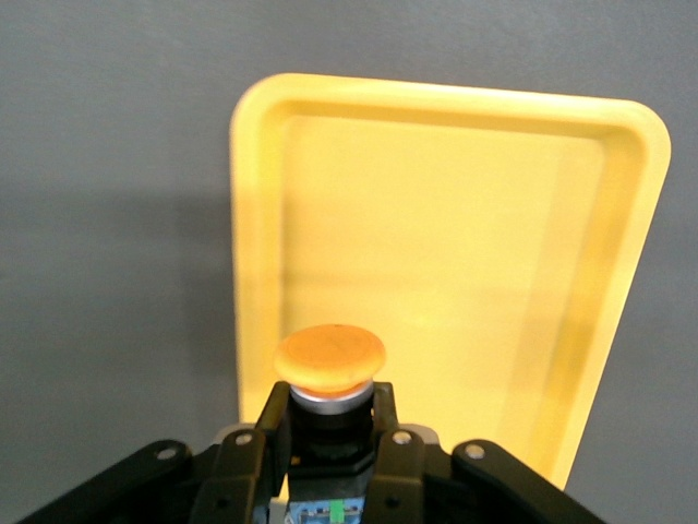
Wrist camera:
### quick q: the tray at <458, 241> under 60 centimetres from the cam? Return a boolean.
True

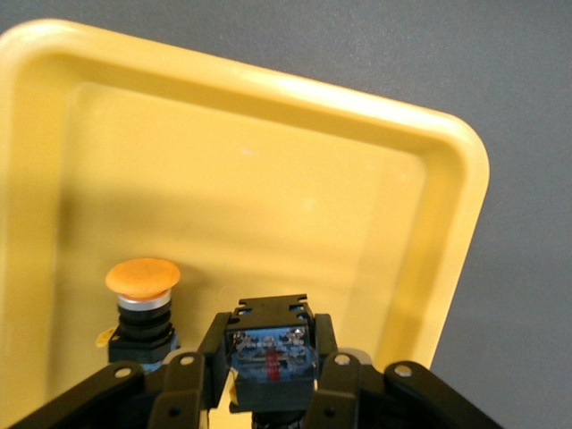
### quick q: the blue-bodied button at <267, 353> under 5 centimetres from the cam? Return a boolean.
False

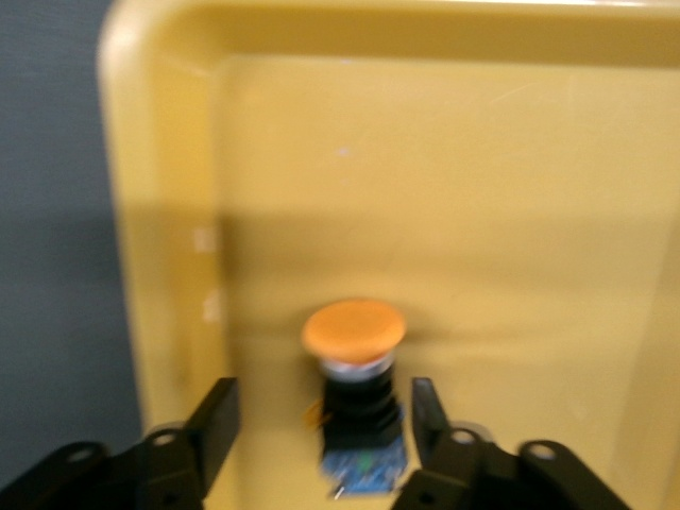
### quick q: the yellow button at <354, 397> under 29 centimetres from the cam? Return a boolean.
True

